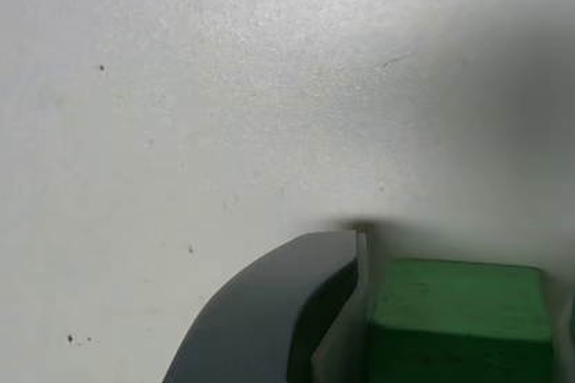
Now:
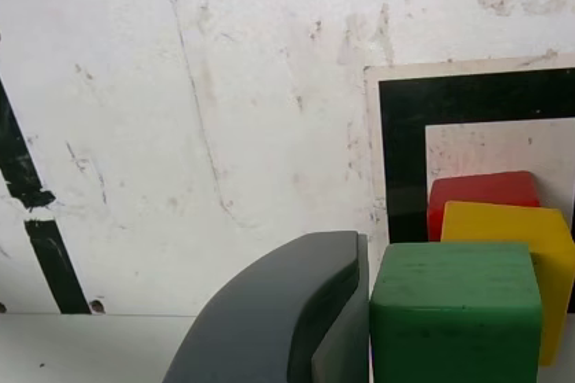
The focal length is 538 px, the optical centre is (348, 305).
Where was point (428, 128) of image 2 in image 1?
out of view
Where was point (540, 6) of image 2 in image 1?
out of view
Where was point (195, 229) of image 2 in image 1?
out of view
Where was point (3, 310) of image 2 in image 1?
out of view
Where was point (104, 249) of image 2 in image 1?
out of view
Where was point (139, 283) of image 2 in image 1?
out of view
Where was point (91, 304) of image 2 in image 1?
out of view
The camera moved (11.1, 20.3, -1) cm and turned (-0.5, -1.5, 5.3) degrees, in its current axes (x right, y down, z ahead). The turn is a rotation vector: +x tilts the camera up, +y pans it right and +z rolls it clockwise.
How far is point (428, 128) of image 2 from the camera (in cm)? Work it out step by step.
In image 1: out of view, so can't triangulate
Depth by eye ≈ 21.8 cm
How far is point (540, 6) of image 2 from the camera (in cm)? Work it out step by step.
In image 1: out of view, so can't triangulate
Depth by eye ≈ 19.0 cm
